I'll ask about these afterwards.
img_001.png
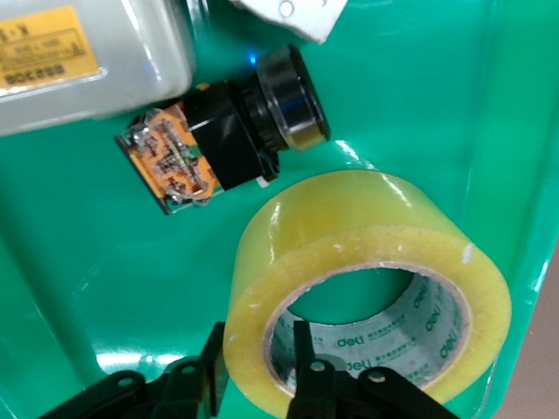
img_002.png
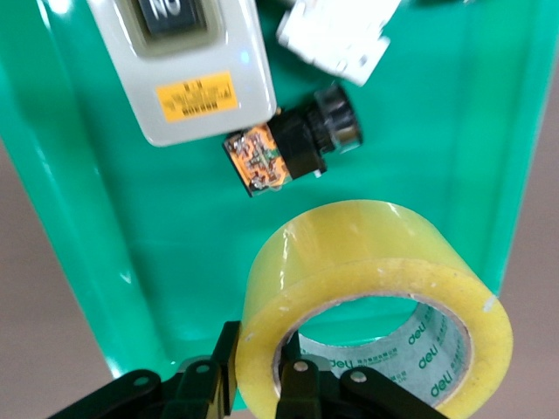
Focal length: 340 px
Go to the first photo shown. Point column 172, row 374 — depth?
11.6 cm.

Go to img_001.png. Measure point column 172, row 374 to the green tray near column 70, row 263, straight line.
8.3 cm.

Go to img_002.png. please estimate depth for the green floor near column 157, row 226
21.2 cm.

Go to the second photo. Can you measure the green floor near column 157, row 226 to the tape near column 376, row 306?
16.9 cm.

